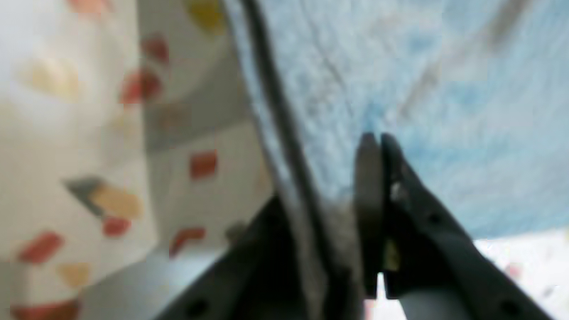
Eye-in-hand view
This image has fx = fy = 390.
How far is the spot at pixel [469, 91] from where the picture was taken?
5.8 in
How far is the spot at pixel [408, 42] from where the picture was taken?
5.4 in
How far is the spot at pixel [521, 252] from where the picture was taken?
6.4 in
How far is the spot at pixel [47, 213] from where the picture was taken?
4.7 in
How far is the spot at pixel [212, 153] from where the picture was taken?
5.2 in
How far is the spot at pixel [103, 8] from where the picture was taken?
4.8 in
